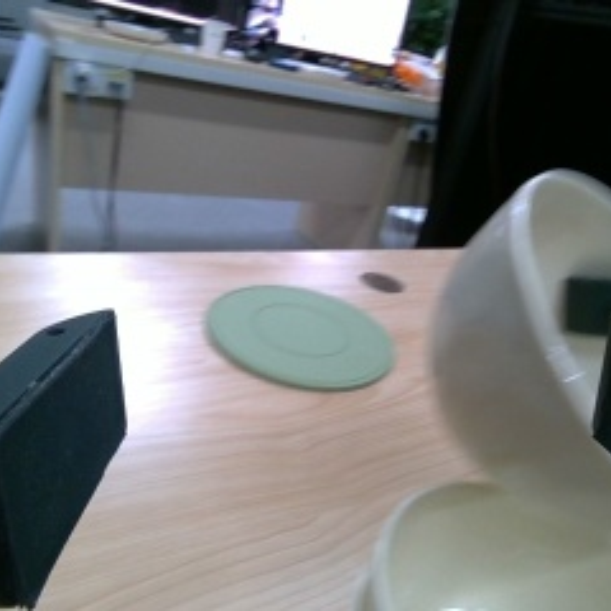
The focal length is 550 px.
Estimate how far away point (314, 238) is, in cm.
243.5
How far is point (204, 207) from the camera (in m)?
2.57
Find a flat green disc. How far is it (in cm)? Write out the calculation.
Pixel: (301, 337)
Opposite edges: (207, 317), (394, 358)
Apparent size = √((394 − 207)² + (358 − 317)²) = 191 px
Physical size ≈ 15.7 cm
Distance = focal length × physical size / apparent size = 550 × 15.7 / 191 = 45.2 cm
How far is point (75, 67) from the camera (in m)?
1.37
